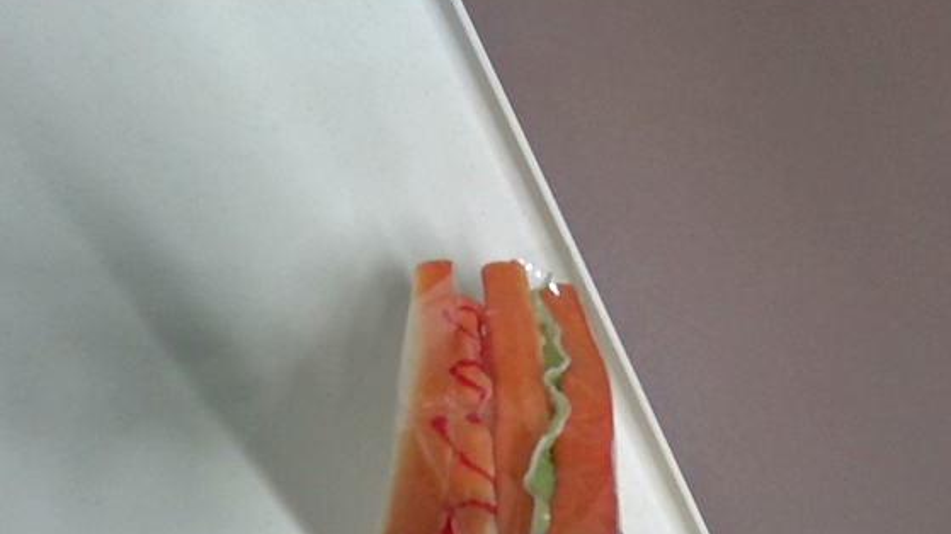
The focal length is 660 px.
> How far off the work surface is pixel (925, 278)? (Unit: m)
0.000
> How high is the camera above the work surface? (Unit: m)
0.240
